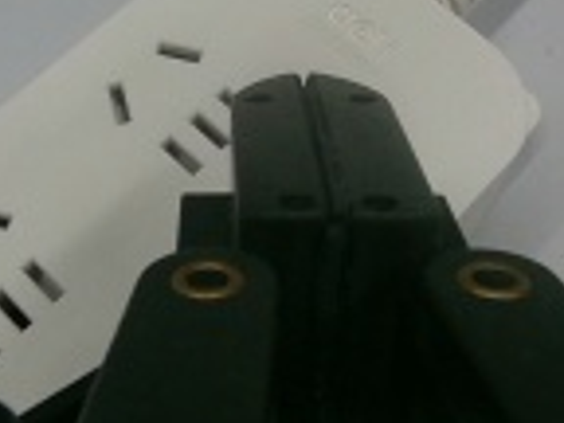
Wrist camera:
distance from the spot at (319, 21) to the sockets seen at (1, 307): 7.2 centimeters.
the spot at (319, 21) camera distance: 14.9 centimeters.
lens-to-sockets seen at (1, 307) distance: 12.9 centimeters.
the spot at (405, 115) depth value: 14.2 centimeters.
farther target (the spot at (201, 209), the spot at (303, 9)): The spot at (303, 9).
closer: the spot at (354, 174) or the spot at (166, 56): The spot at (354, 174).
